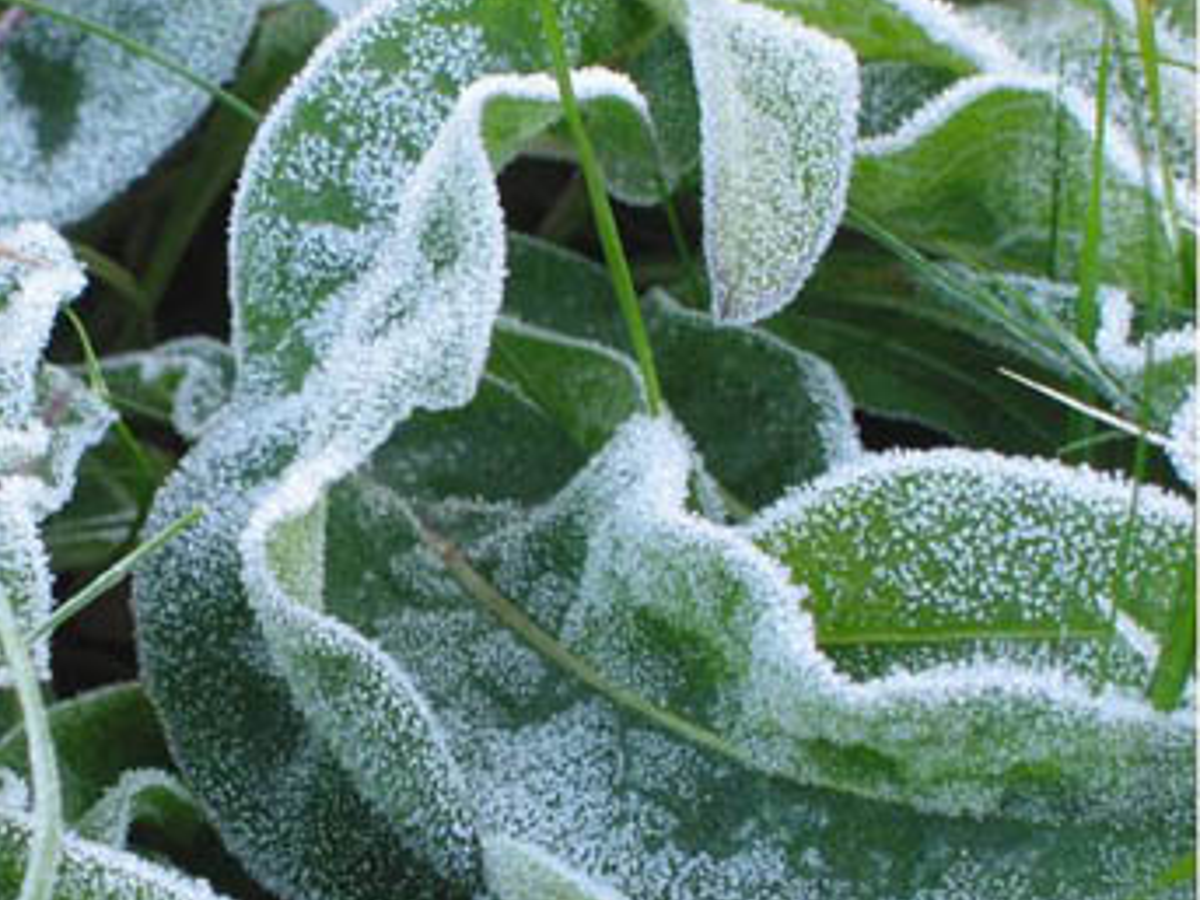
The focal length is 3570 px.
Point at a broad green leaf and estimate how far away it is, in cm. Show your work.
Location: (683, 698)
Opposite edges: (138, 604), (1187, 772)
Size in pixels = √((1187 − 138)² + (772 − 604)²) = 1062 px
Actual size ≈ 11.9 cm
Distance = focal length × actual size / size in pixels = 3570 × 11.9 / 1062 = 40.0 cm
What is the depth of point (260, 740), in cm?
42.0
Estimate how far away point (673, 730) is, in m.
0.405
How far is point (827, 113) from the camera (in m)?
0.424
